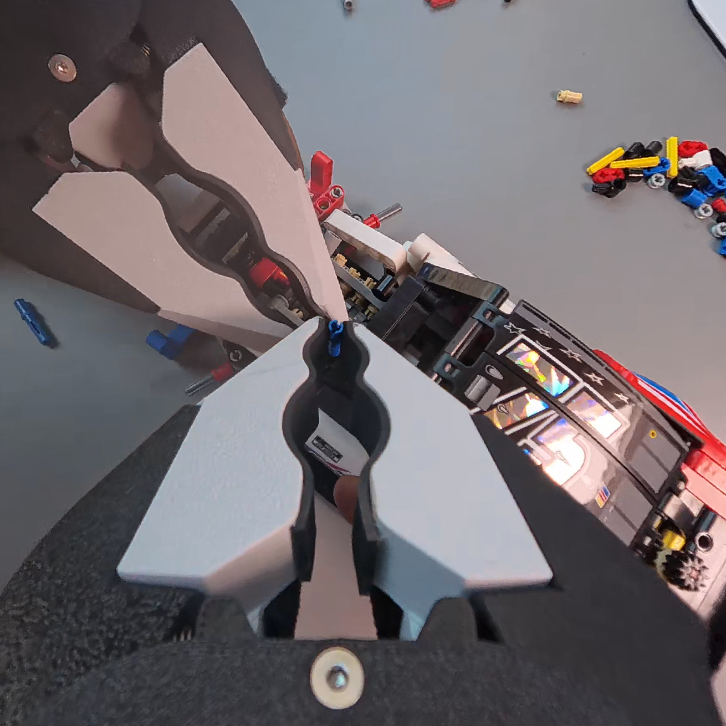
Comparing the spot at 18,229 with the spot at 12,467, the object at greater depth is the spot at 12,467.
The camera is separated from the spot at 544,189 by 9.7 inches.
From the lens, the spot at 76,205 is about 4.6 inches away.
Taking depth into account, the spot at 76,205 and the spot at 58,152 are 0.5 inches apart.
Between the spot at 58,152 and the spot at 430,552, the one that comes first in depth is the spot at 430,552.
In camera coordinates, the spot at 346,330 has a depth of 4.9 inches.
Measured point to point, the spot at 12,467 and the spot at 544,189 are 11.6 inches apart.
